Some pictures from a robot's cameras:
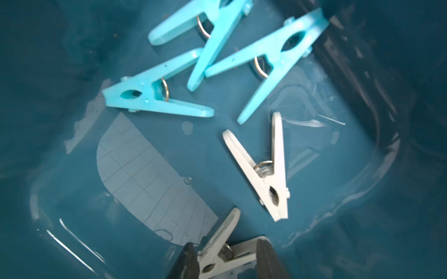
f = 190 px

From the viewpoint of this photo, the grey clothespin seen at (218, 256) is 4.9 in away.
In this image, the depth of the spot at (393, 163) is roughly 4.3 in.
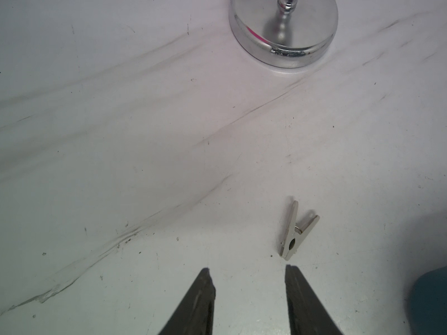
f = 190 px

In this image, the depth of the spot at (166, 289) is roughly 7.2 in.
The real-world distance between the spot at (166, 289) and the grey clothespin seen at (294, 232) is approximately 5.3 in.
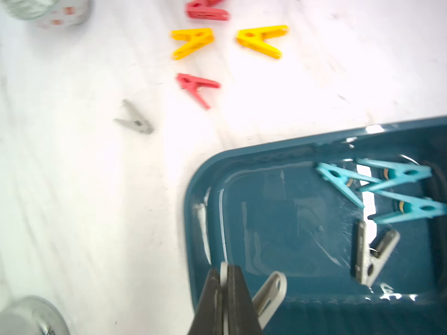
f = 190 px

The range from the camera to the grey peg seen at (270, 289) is 4.0 in.
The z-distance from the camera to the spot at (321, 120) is 7.8 in.
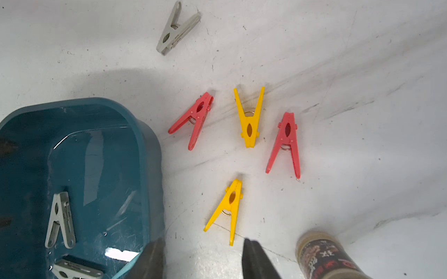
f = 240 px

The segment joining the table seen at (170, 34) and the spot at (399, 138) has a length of 9.3 in.
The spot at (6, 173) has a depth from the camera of 8.5 in.
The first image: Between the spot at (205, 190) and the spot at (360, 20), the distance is 4.4 in.
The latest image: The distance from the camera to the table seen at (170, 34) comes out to 9.6 in.
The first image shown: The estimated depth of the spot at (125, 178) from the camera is 4.8 in.
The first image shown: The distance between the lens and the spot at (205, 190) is 4.8 in.
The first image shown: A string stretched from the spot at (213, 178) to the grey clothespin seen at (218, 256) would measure 1.9 in.
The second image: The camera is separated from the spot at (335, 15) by 9.2 in.
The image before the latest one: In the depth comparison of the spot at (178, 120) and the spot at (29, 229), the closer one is the spot at (178, 120).
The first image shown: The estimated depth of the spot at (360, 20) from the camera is 3.4 in.
